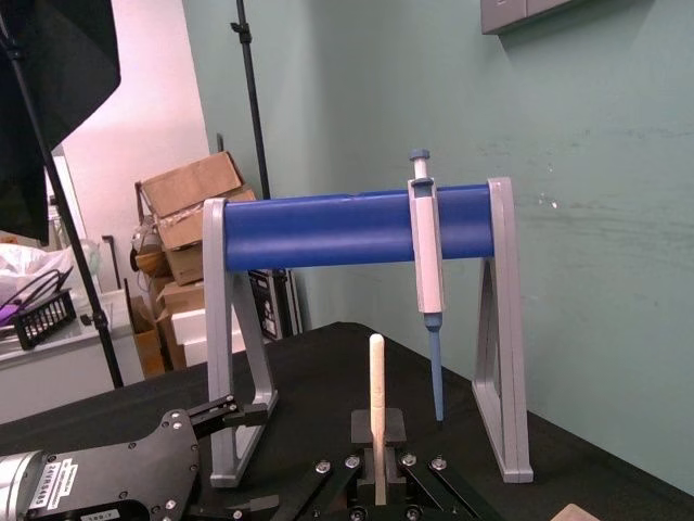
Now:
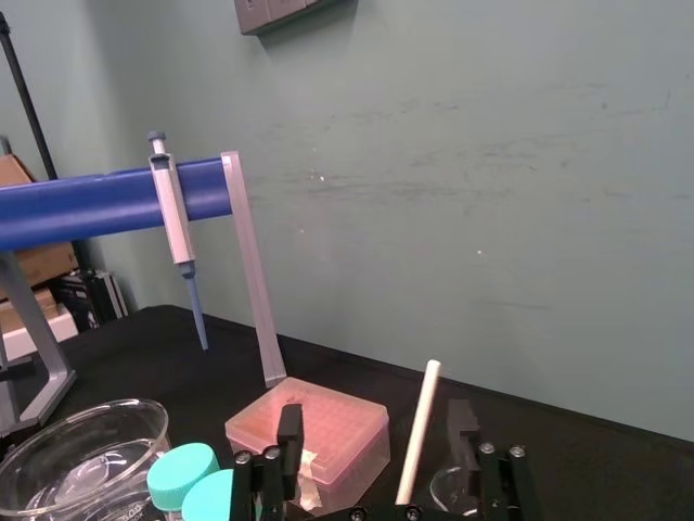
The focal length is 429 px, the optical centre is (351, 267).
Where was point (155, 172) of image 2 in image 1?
[415, 198]
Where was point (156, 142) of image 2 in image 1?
[419, 163]
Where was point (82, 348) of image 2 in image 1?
[280, 360]
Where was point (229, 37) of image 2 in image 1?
[461, 38]
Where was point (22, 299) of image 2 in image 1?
[248, 314]
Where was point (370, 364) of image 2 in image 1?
[653, 483]
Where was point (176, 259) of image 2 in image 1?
[424, 307]
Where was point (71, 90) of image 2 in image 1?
[283, 95]
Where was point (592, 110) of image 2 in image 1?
out of view
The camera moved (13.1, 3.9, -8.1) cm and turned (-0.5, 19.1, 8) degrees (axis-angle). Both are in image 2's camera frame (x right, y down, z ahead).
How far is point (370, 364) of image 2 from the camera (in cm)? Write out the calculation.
Match in image 1: (653, 483)
Lens distortion: small
Without the rotation = (653, 483) rotated by (0.5, -19.1, -8) degrees = (495, 417)
Parallax in x = 495 - 370 = 125 px
Pixels from centre = 495 - 351 = 144 px
Depth = (focal length × move right - pixels from centre × move ahead) / parallax = (429 × 13.1 - 144 × (-8.1)) / 125 = (5619.9 - (-1166.4)) / 125 = 6786.3 / 125 = 54.3 cm
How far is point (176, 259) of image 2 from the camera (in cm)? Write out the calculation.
Match in image 1: (424, 307)
Lens distortion: small
Without the rotation = (424, 307) rotated by (0.5, -19.1, -8) degrees = (285, 303)
Parallax in x = 285 - 176 = 109 px
Pixels from centre = 285 - 351 = -66 px
Depth = (focal length × move right - pixels from centre × move ahead) / parallax = (429 × 13.1 - (-66) × (-8.1)) / 109 = (5619.9 - 534.6) / 109 = 5085.3 / 109 = 46.7 cm
